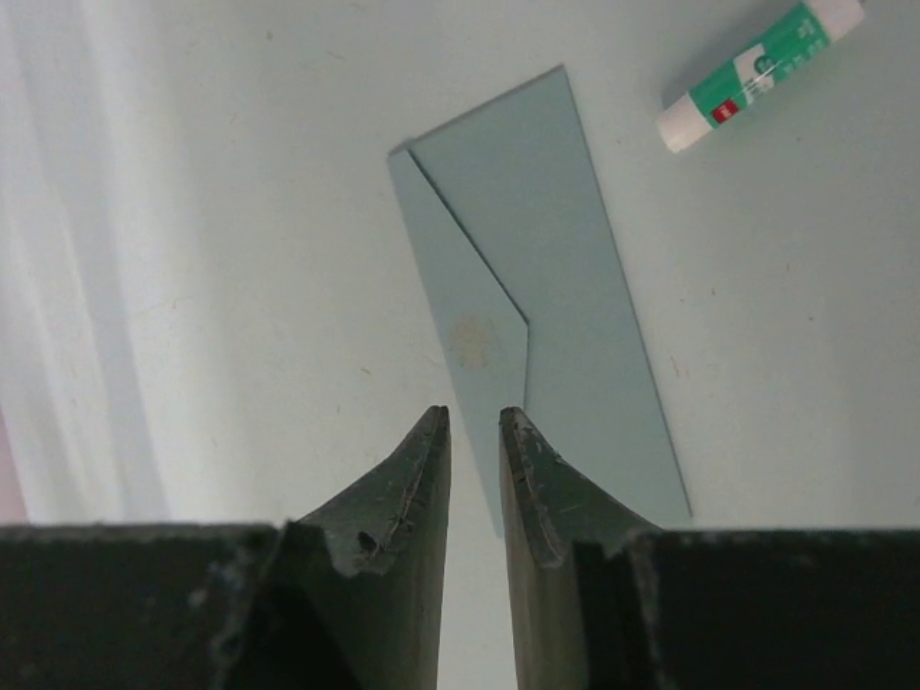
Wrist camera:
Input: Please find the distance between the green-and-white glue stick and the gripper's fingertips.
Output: 7.2 in
